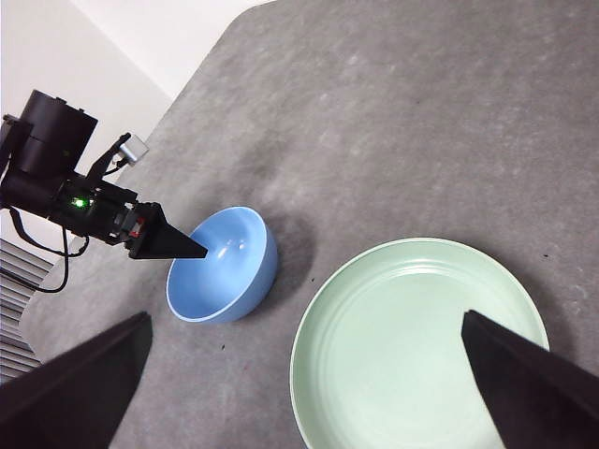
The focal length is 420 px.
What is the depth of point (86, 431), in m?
0.09
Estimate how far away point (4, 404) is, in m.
0.07
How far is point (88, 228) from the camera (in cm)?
41.8
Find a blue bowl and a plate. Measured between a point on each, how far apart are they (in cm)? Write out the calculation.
Blue bowl: pixel (219, 287), depth: about 48.4 cm
Plate: pixel (381, 374), depth: about 34.2 cm
Gap across the image: about 16.8 cm
Depth gap = 48.4 - 34.2 = 14.2 cm
Total distance = sqrt(gap across the image^2 + depth gap^2) = sqrt(16.8^2 + 14.2^2) = 22.0 cm
